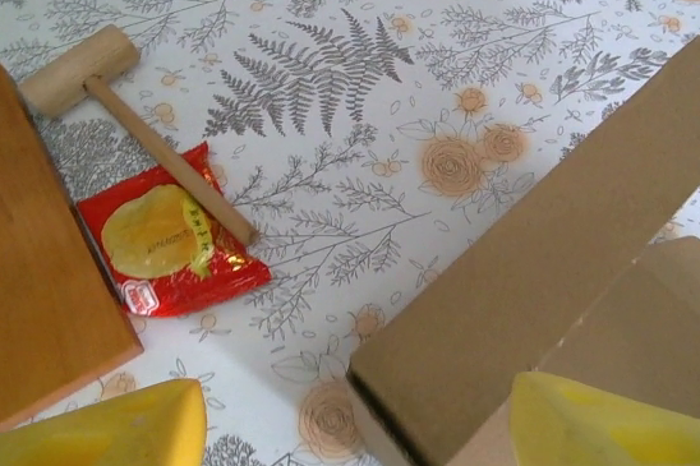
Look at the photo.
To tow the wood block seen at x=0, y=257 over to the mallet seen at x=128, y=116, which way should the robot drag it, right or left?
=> right
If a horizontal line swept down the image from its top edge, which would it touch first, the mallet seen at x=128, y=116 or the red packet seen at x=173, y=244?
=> the mallet
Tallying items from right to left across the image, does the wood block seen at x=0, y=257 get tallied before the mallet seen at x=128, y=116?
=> no
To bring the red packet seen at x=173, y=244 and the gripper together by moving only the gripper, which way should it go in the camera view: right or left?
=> left
